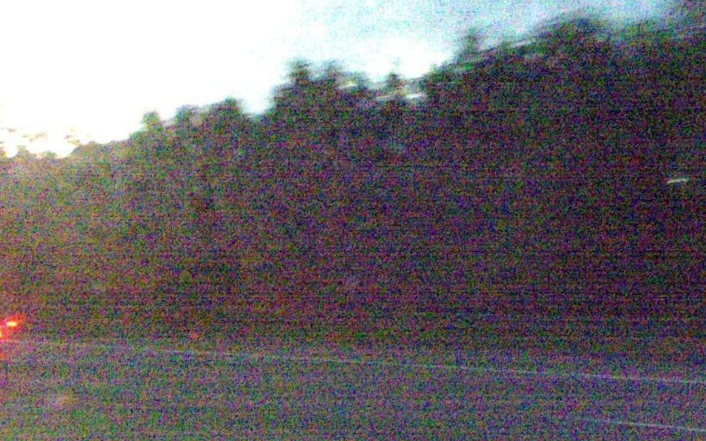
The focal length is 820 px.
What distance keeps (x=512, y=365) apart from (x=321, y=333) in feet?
33.2

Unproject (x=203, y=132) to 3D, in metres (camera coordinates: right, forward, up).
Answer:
(-11.13, 64.59, 6.30)

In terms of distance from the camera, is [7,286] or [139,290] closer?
[7,286]

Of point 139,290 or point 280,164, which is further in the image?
point 139,290

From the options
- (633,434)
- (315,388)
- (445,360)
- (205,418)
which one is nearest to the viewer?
(633,434)

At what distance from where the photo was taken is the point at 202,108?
68.1 meters

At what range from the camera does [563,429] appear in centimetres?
817

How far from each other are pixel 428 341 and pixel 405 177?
2624 cm

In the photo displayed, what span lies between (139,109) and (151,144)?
268 centimetres

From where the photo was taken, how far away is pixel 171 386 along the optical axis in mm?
12494

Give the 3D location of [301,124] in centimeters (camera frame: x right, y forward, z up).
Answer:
(-311, 5330, 576)

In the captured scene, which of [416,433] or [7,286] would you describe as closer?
[416,433]

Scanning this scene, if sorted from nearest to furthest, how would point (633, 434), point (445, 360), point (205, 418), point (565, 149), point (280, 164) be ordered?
point (633, 434) → point (205, 418) → point (445, 360) → point (565, 149) → point (280, 164)

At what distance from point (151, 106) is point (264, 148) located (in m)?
13.3

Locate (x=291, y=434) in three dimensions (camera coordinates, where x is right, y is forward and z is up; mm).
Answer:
(-606, 8288, -2080)

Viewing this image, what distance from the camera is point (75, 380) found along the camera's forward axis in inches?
534

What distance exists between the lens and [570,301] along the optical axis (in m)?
33.2

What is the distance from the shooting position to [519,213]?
3566 cm

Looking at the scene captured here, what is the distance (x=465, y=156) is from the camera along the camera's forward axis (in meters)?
46.5

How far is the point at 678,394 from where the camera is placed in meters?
10.6

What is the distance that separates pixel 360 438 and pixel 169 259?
186ft

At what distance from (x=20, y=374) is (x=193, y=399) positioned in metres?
4.93

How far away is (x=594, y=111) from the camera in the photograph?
37021 mm
